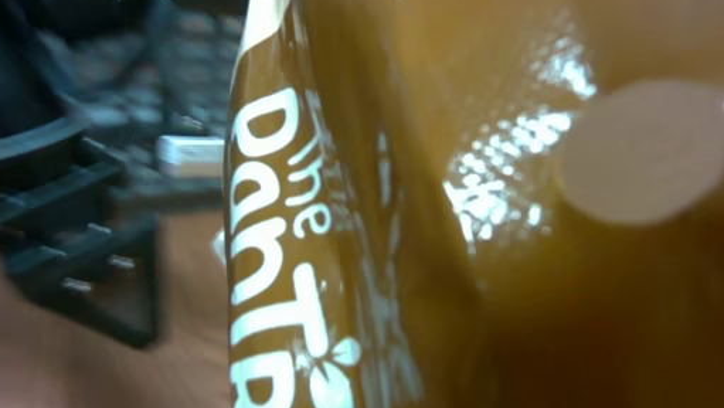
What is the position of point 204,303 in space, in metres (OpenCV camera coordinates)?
(-0.156, 0.100, 0.463)

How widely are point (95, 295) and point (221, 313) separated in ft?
0.758

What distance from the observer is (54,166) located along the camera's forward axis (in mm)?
238

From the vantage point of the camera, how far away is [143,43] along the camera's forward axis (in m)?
0.267

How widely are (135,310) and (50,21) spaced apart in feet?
0.487

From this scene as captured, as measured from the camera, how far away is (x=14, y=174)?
22.8 centimetres

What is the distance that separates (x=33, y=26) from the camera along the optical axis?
0.741 feet

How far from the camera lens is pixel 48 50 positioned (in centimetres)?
23.5

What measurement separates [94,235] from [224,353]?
22.5 centimetres

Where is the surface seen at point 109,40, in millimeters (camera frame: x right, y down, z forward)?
(-132, -86, 247)

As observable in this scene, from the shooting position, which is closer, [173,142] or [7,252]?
[7,252]

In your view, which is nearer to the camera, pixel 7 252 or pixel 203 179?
pixel 7 252

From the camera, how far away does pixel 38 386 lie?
1.193 feet

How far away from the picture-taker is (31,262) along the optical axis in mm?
215

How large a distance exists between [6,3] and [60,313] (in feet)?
0.485

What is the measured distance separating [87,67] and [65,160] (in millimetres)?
51

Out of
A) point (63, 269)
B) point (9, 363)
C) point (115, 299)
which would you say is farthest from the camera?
point (9, 363)

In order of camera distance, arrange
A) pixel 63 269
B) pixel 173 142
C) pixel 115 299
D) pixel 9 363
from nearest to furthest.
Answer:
pixel 63 269, pixel 115 299, pixel 173 142, pixel 9 363

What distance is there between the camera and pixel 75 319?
23.2 centimetres

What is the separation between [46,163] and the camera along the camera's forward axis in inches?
9.27

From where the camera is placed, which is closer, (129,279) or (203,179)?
(129,279)

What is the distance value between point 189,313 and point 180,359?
50 mm

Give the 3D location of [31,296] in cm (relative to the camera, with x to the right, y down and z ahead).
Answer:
(-14.8, 4.2, 21.0)
